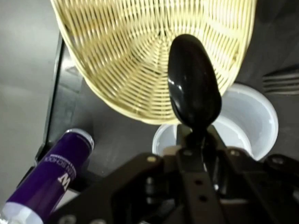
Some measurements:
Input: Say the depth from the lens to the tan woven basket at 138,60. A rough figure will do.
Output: Approx. 278 mm.
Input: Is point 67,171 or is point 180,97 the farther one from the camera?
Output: Point 67,171.
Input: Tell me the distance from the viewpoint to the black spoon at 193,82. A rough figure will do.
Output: Approx. 147 mm.
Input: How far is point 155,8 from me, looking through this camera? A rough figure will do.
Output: Approx. 251 mm.
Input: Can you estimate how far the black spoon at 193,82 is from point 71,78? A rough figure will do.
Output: Approx. 216 mm.
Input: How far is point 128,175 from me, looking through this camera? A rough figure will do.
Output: Approx. 105 mm.
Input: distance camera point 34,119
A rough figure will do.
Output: Approx. 1534 mm.
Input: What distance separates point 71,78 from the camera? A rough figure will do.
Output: Approx. 321 mm.
